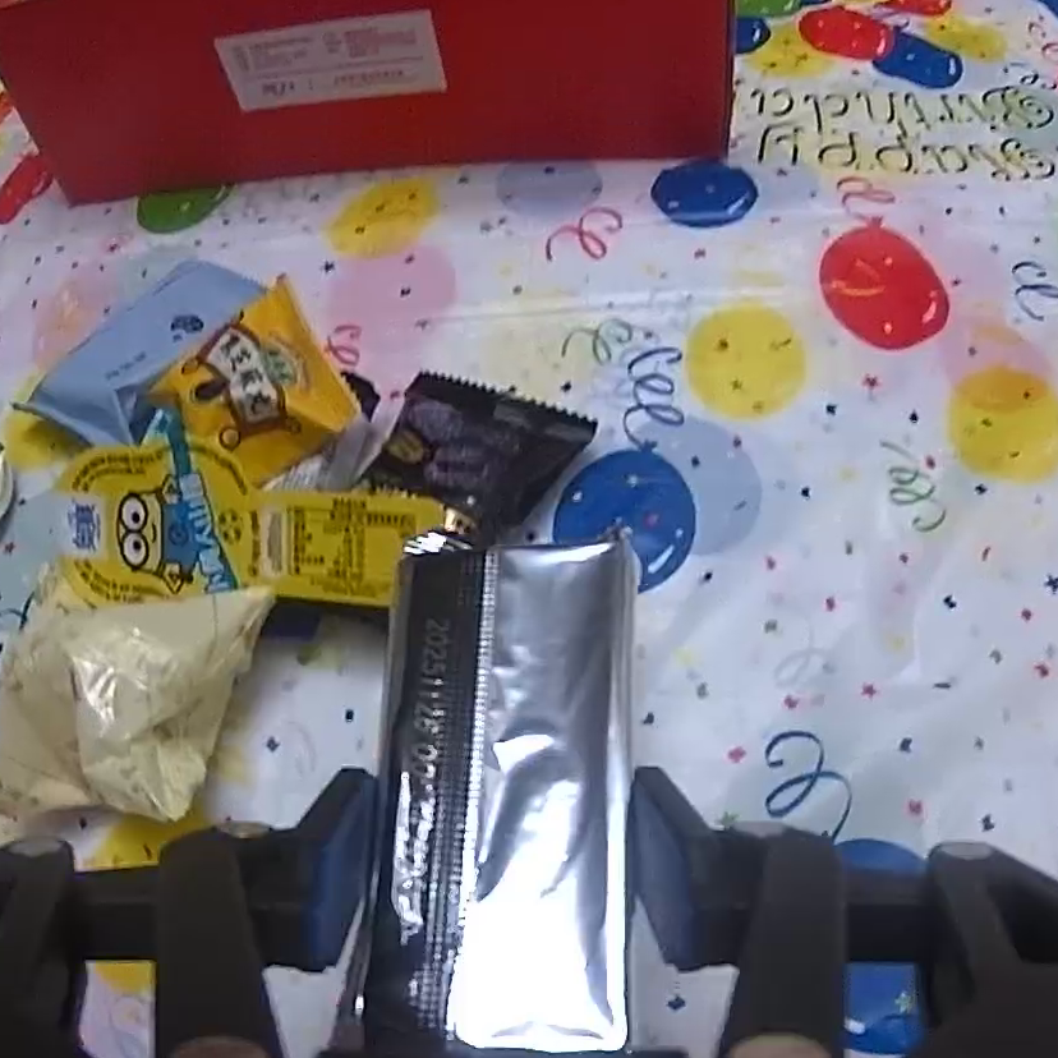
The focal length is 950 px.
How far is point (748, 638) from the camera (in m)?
0.234
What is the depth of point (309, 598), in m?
0.231
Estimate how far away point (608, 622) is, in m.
0.142
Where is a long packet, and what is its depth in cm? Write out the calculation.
Pixel: (507, 725)
Edge pixels: (383, 791), (627, 795)
Size in the image = √((627 - 383)² + (795 - 791)²) = 244 px
True size ≈ 3.4 cm
Distance = focal length × true size / size in the image = 950 × 3.4 / 244 = 13.2 cm
